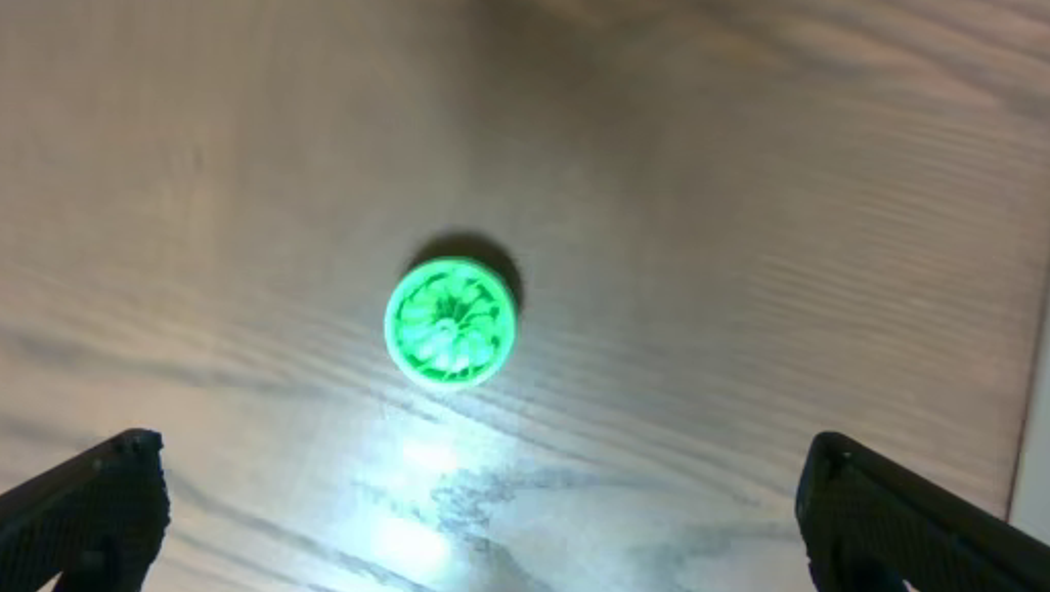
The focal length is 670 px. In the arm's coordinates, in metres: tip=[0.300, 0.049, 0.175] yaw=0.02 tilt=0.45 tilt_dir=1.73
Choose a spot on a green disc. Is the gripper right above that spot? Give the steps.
Green disc: at (453, 302)
Spot straight below the gripper: (498, 315)
Error right in the image ≈ -0.017 m
Error up in the image ≈ 0.004 m
Image right, in the arm's axes = (cos(yaw), sin(yaw)) = (cos(0.02), sin(0.02)) = (1.000, 0.020)
Image up, in the arm's axes = (-sin(yaw), cos(yaw)) = (-0.020, 1.000)
Move = error right × image right + error up × image up = -0.017 × (1.000, 0.020) + 0.004 × (-0.020, 1.000) = (-0.017, 0.004) m
Goal = tip + move = (0.300, 0.049) + (-0.017, 0.004) = (0.283, 0.053) m
Distance to move = √((-0.017)² + 0.004²) = 0.017 m
Lined up (within 0.02 m)? 0.017 < 0.02, so yes
